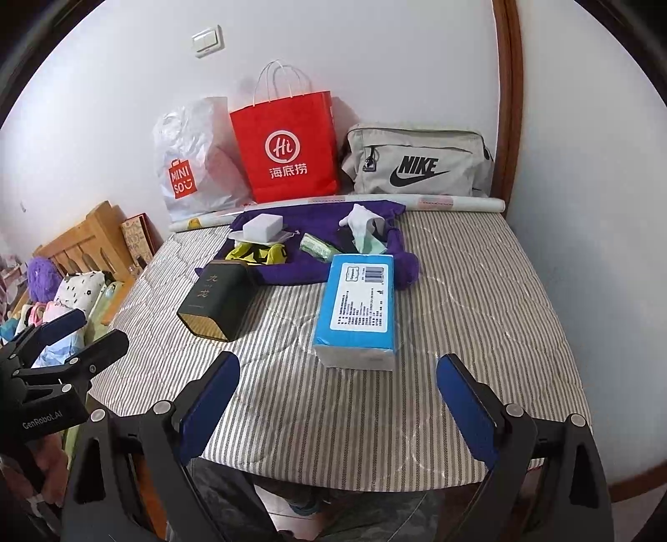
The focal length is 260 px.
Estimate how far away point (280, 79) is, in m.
0.500
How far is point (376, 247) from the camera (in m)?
0.439
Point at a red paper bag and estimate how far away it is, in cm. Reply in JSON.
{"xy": [288, 146], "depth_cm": 53.5}
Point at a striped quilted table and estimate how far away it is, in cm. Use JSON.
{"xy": [459, 292], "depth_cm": 37.9}
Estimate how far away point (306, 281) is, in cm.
42.1
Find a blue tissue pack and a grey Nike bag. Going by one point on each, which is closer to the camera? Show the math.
Blue tissue pack: at (361, 304), depth ≈ 30.5 cm
Grey Nike bag: at (417, 163), depth ≈ 51.3 cm
Depths: 30.5 < 51.3
Answer: blue tissue pack
